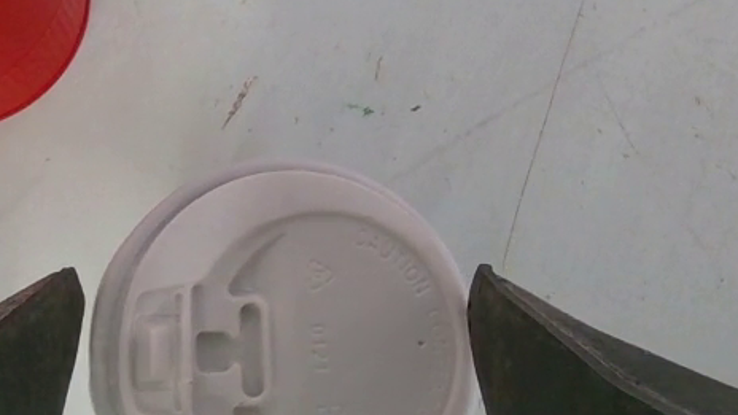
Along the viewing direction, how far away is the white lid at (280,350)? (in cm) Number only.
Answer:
14.4
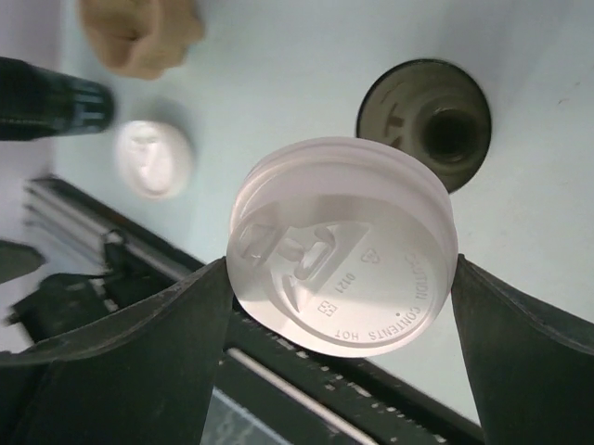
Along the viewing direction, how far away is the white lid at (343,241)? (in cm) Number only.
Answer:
13.0
